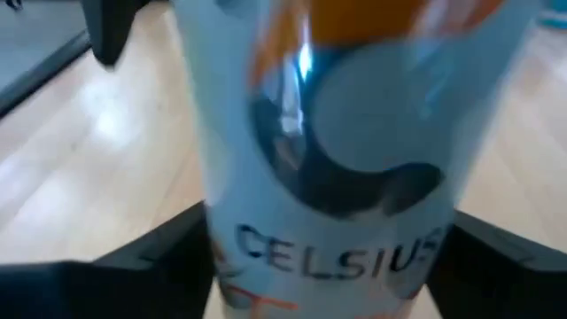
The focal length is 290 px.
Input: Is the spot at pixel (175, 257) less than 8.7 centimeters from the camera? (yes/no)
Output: Yes
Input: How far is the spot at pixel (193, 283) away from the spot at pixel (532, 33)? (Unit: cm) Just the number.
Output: 48.4
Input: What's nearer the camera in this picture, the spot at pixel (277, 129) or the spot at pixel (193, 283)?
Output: spot at pixel (277, 129)
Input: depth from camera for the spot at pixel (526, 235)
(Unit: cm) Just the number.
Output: 16.5
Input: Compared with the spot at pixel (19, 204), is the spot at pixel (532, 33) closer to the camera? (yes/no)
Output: No
